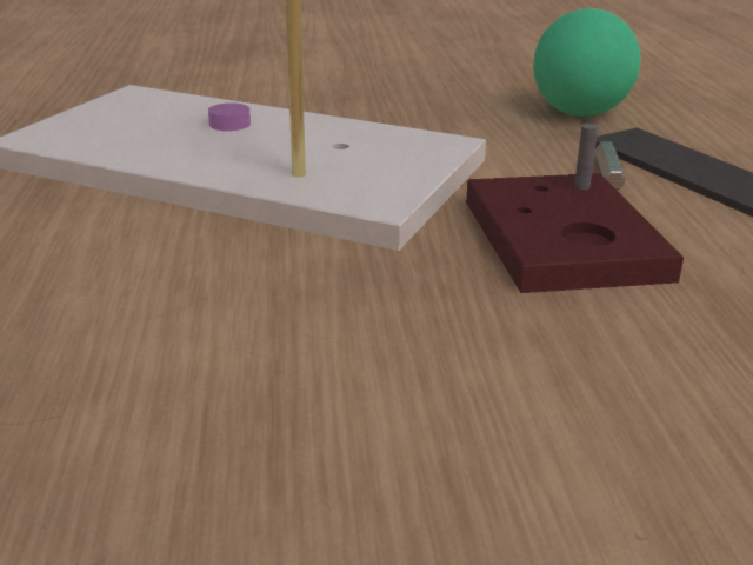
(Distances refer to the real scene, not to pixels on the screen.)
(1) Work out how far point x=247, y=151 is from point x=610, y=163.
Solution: 5.5 inches
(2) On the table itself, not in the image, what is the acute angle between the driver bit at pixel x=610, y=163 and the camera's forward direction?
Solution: 6 deg
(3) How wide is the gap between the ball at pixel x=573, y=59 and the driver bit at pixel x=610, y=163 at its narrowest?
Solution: 1.5 inches
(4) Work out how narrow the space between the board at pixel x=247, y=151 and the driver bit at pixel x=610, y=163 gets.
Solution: 1.8 inches
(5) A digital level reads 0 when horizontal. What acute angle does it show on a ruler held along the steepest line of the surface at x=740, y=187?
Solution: 0 deg
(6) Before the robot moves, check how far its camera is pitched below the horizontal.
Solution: 29 deg
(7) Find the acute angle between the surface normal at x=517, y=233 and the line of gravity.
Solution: 0 deg
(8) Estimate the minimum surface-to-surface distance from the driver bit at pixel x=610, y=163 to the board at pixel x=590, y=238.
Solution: 0.3 inches
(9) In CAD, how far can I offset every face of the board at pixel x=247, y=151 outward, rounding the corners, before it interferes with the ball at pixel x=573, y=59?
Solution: 2.3 inches
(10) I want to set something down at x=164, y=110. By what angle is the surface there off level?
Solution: 0 deg
